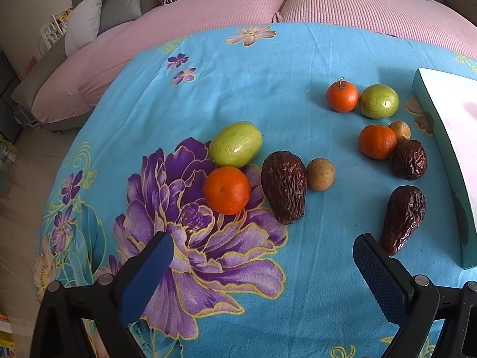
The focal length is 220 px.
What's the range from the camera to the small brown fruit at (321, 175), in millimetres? Approx. 159 mm
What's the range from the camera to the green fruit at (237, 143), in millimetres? Approx. 177 mm
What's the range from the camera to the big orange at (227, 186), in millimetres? Approx. 160 mm
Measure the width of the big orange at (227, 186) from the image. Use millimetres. Approx. 37 mm
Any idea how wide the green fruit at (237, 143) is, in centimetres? Approx. 4.7 cm
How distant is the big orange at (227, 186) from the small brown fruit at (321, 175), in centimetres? Approx. 7.1 cm
